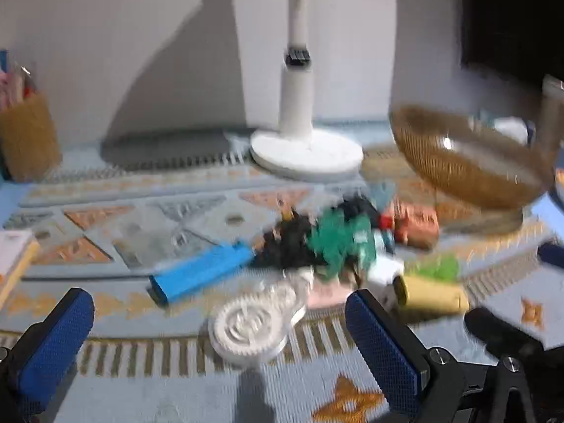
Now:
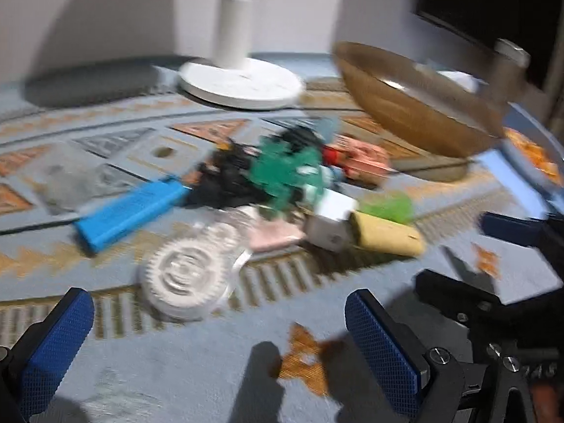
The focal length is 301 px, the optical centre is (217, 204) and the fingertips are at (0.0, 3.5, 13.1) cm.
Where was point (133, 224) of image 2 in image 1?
[203, 282]
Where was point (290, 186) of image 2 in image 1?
[345, 253]
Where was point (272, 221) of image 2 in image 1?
[327, 284]
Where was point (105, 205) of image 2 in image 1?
[177, 264]
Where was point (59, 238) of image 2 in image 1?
[135, 289]
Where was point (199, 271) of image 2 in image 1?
[259, 325]
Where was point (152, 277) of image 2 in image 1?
[218, 328]
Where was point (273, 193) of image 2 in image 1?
[329, 259]
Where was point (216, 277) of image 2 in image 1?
[273, 331]
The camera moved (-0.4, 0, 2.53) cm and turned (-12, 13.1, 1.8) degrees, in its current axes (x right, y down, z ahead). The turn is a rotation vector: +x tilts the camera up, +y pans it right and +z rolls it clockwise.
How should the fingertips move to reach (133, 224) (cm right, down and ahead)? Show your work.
Same point in image 1: (203, 282)
Lens distortion: small
With the camera's turn undone = (203, 282) rotated by (12, -13.1, -1.8) degrees = (135, 220)
Disparity in y = 220 − 224 = -4 px, too small to triangulate
Depth by eye ≈ 18.2 cm
Right of the camera ≈ -5.2 cm
Down from the camera ≈ 1.3 cm
From the fingertips = (right, down, depth) − fingertips = (-5.2, 1.3, 18.2) − (0.0, 3.5, 13.1) = (-5.2, -2.2, 5.1) cm
Would the fingertips close on that exact spot? no
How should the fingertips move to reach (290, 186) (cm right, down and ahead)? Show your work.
Same point in image 1: (345, 253)
Lens distortion: too large to triangulate
Depth by eye ≈ 18.1 cm
Right of the camera = (x − centre x) × depth / focal length = (290 − 217) × 18.1 / 301 = 4.4 cm
Down from the camera = (y − centre y) × depth / focal length = (186 − 204) × 18.1 / 301 = -1.1 cm
From the fingertips = (right, down, depth) − fingertips = (4.4, -1.1, 18.1) − (0.0, 3.5, 13.1) = (4.4, -4.6, 5.0) cm
Would the fingertips close on that exact spot? no
